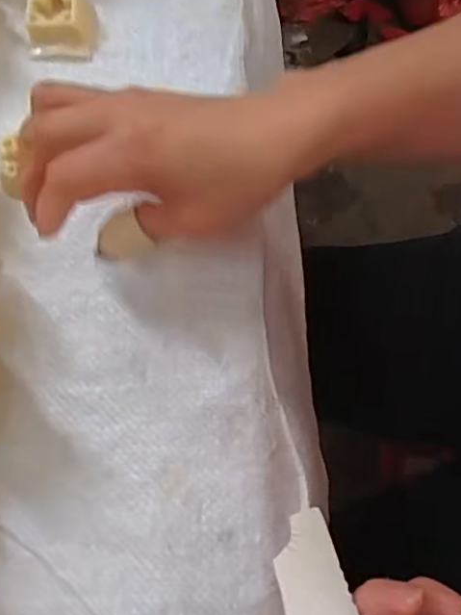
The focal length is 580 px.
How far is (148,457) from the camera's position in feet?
0.97

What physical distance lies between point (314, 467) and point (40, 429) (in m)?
0.14

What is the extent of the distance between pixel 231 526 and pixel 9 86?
0.30 m

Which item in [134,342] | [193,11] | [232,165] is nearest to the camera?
[232,165]

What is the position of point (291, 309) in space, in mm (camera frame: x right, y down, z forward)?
(40, 3, 354)

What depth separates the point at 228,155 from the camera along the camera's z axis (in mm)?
261

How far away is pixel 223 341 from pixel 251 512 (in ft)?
0.29

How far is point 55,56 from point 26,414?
21.6 centimetres

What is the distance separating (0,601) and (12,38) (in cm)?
32.7

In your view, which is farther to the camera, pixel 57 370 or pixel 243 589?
pixel 57 370

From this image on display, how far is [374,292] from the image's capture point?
0.46 m

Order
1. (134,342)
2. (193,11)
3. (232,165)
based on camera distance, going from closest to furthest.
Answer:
(232,165) → (134,342) → (193,11)

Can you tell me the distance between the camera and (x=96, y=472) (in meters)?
0.30

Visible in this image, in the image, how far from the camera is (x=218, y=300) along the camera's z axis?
1.038 feet

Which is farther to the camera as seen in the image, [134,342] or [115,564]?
[134,342]

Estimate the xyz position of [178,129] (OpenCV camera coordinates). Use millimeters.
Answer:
(-19, -73, 256)

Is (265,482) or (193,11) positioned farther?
(193,11)

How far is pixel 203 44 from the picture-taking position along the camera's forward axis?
1.207 ft

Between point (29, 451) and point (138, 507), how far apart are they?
6.5 cm

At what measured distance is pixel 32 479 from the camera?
0.31m

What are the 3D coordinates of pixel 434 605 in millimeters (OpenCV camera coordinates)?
(82, 119, 213)

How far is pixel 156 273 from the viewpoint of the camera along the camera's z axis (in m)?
0.33

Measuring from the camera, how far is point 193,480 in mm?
288
